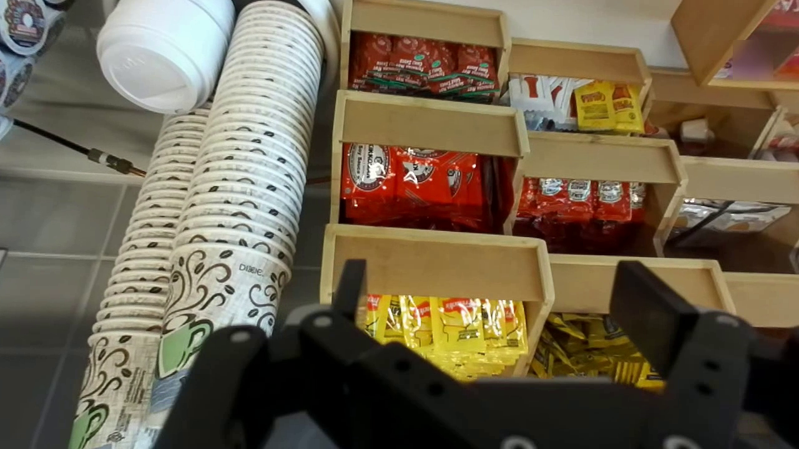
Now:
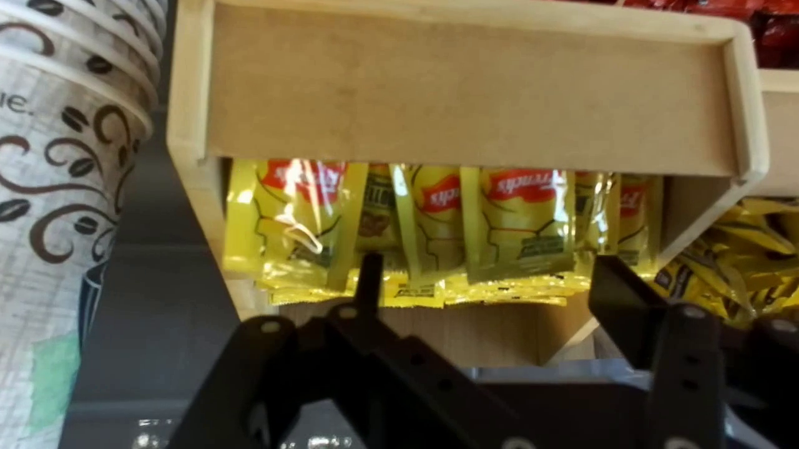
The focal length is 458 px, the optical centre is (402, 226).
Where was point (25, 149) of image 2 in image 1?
[259, 289]
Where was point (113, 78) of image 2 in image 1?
[284, 259]
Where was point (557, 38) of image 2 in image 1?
[466, 246]
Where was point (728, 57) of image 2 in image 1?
[537, 252]
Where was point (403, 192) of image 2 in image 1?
[404, 308]
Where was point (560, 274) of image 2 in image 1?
[482, 352]
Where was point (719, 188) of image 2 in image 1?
[539, 306]
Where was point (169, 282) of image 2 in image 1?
hidden
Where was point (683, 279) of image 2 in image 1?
[548, 357]
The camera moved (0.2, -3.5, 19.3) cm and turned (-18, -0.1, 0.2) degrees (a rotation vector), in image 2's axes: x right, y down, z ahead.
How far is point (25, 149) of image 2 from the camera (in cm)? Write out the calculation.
Same point in image 1: (259, 289)
Lens distortion: small
Corrected for the turn = (259, 289) rotated by (18, 0.1, -0.2) degrees = (259, 144)
Disparity in x = 259 − 25 = 234 px
Pixels from centre = 259 − 402 = -143 px
Depth = (focal length × move right − pixels from centre × move ahead) / disparity = (458 × 0.2 − (-143) × 19.3) / 234 = (91.6 − (-2759.9)) / 234 = 2851.5 / 234 = 12.2 cm
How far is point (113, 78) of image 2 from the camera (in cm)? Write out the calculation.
Same point in image 1: (284, 259)
Lens distortion: small
Corrected for the turn = (284, 259) rotated by (18, 0.1, -0.2) degrees = (282, 113)
Disparity in x = 282 − 113 = 169 px
Pixels from centre = 282 − 402 = -120 px
Depth = (focal length × move right − pixels from centre × move ahead) / disparity = (458 × 0.2 − (-120) × 19.3) / 169 = (91.6 − (-2316)) / 169 = 2407.6 / 169 = 14.2 cm
